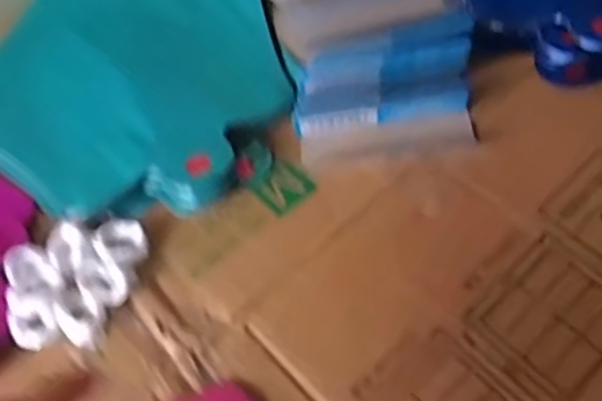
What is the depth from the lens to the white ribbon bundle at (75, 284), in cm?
39.2
